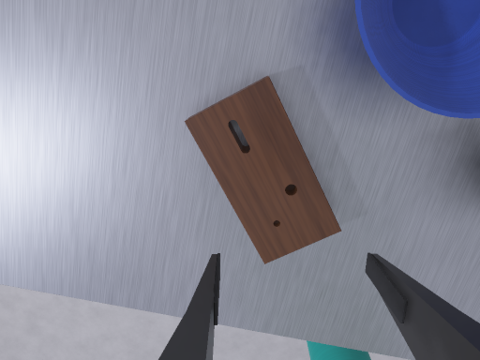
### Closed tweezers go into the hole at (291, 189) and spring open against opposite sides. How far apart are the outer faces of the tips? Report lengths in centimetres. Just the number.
0.9

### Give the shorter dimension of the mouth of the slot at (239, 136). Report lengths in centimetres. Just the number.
0.7

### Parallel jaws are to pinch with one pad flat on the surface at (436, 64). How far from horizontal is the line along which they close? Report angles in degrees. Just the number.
35

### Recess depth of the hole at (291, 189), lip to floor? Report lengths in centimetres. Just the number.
1.1

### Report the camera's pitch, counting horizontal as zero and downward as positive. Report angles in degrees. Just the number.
72

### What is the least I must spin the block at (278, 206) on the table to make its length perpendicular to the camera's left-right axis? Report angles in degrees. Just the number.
32

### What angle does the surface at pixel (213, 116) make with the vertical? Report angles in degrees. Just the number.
90

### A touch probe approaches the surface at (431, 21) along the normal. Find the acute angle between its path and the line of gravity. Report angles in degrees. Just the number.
0

